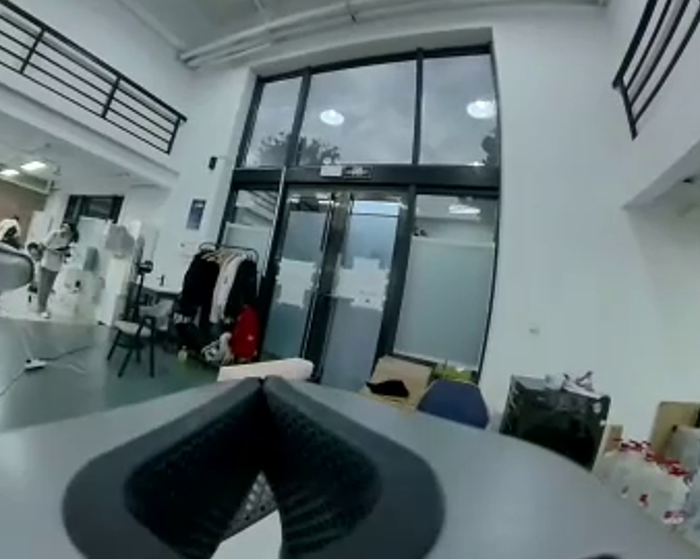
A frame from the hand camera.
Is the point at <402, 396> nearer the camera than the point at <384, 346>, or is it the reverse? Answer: point at <402, 396>
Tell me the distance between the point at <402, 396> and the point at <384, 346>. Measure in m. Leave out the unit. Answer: 0.73
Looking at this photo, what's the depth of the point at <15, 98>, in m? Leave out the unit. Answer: 1.82
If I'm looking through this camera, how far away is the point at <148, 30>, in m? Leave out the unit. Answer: 3.31
